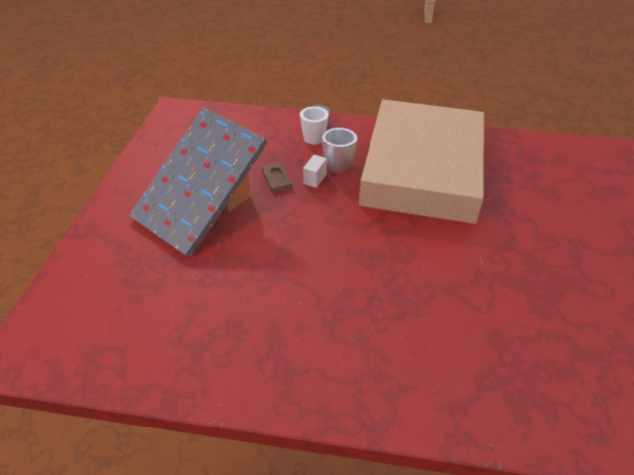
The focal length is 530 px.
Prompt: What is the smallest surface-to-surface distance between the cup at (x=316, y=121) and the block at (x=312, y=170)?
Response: 7.1 cm

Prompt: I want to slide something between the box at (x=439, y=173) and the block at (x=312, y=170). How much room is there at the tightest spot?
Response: 6.5 cm

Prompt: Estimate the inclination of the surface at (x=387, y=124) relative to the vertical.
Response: 90°

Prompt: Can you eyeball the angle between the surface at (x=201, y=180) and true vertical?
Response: 58°

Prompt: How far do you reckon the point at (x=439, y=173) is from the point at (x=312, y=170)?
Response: 19.7 cm

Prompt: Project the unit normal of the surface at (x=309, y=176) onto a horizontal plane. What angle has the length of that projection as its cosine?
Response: 0°

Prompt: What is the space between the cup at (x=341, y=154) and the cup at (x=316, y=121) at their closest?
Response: 3.9 cm

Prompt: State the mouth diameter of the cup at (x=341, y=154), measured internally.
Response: 4.8 cm

